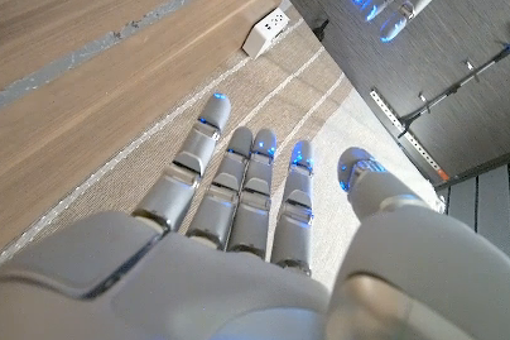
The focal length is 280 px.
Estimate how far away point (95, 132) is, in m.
0.384
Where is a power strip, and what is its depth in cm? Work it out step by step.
Location: (269, 29)
Edges: (245, 52), (285, 13)
Span in the image = √((285 − 245)² + (52 − 13)²) = 56 px
Physical span ≈ 15.5 cm
Depth = focal length × physical span ÷ span in the image = 280 × 15.5 ÷ 56 = 77.5 cm
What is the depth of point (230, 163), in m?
0.126
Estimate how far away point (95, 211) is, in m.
0.475
